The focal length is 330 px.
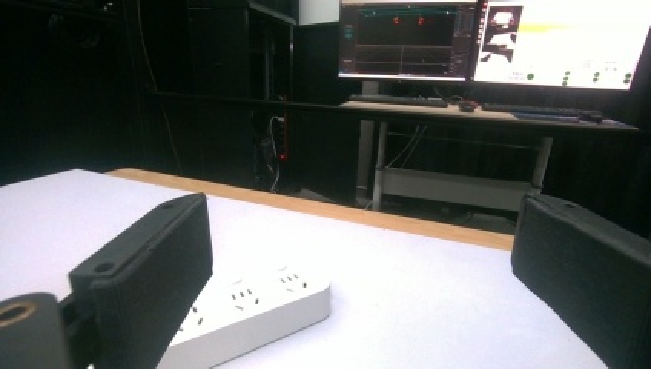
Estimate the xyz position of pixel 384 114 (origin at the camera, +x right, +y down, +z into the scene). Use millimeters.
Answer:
(203, -238, 1141)

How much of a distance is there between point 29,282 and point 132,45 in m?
1.170

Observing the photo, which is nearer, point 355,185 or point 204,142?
point 204,142

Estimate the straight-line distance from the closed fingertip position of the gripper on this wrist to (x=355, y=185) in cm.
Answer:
204.7

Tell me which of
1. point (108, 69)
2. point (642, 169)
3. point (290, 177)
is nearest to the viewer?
point (108, 69)

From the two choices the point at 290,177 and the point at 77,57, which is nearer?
the point at 77,57

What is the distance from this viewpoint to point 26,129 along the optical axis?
105.2 centimetres

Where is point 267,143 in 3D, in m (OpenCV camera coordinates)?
(-0.353, -0.249, 2.063)

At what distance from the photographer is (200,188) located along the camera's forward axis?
61.0cm

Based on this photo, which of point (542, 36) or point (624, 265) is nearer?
point (624, 265)

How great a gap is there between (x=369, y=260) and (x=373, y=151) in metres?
1.732

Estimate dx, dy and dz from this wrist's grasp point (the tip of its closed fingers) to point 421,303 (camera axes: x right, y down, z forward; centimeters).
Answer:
(8.0, 10.4, 19.6)

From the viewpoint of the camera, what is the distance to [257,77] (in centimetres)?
176.3

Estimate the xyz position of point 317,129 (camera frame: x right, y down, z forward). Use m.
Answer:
(-0.052, -0.355, 2.188)

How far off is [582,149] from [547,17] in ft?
2.428

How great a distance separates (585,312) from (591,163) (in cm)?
213.0

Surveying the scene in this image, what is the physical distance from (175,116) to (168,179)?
99.8 centimetres

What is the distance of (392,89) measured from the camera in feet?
5.999

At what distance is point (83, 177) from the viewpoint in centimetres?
60.4

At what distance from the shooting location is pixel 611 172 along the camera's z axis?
170.6cm

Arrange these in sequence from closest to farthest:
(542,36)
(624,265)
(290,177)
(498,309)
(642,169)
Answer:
(624,265), (498,309), (542,36), (642,169), (290,177)

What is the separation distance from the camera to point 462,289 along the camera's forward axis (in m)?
0.330

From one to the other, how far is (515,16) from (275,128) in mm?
1391

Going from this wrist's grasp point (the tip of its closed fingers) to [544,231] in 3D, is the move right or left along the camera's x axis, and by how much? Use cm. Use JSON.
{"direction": "right", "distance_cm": 4.6}

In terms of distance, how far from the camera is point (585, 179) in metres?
1.754

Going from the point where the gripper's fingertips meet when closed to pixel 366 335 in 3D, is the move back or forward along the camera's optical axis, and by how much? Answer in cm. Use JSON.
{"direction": "forward", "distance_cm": 15.5}

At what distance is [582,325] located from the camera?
0.072 meters
